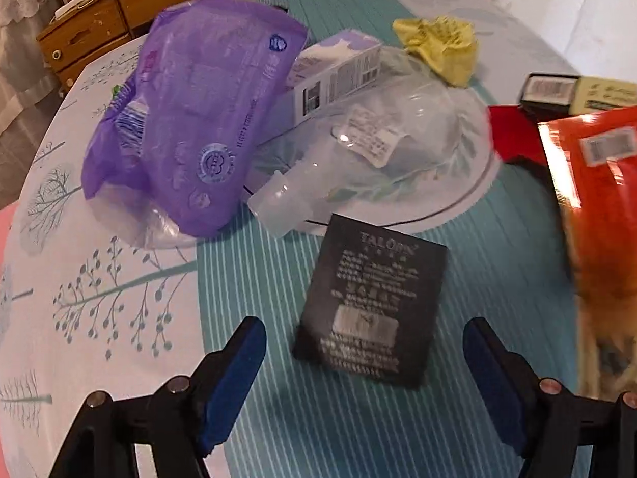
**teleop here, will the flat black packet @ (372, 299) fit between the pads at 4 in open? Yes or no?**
Yes

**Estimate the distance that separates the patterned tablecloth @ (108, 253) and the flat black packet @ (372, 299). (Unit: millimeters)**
Somewhere around 168 mm.

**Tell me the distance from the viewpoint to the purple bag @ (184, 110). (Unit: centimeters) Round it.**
Maybe 12 cm.

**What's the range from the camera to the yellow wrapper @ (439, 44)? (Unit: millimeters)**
I'd estimate 205 mm.

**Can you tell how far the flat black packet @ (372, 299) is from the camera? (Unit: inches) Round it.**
Maybe 5 in.

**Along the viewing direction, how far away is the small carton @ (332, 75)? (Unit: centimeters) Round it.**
About 18 cm from the camera.

